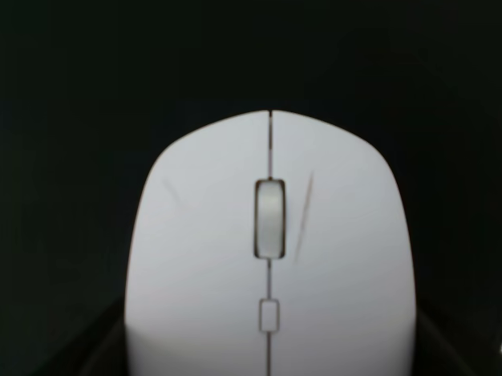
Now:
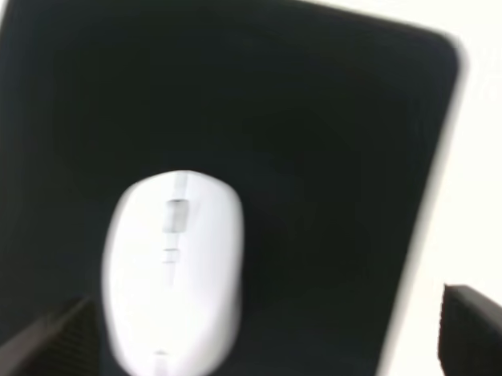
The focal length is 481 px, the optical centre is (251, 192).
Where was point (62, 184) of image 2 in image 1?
[15, 130]
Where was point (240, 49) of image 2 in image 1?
out of view
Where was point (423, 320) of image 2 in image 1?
out of view
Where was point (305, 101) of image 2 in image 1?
out of view
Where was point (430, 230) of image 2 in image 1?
out of view
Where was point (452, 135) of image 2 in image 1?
out of view
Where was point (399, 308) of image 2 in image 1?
out of view
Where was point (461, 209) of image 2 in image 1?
out of view
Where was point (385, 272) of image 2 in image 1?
out of view
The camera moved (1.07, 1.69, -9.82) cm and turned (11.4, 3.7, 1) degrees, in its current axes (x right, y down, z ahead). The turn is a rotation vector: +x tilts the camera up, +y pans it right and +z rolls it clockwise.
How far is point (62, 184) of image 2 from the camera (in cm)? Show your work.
In image 1: (15, 130)
Lens distortion: small
Without the rotation = (15, 130) rotated by (-11.4, -3.7, -1) degrees = (-24, 230)
Shift in x = -24 - 62 = -86 px
Pixels from centre = -24 - 251 = -275 px
Depth = (focal length * move right - pixels from centre * move ahead) / shift = (481 * 1.07 - (-275) * (-9.82)) / (-86) = (514.67 - 2700.5) / (-86) = -2185.83 / (-86) = 25.4 cm
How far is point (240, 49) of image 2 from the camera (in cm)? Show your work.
In image 1: out of view, so can't triangulate
Depth by eye: about 25.8 cm
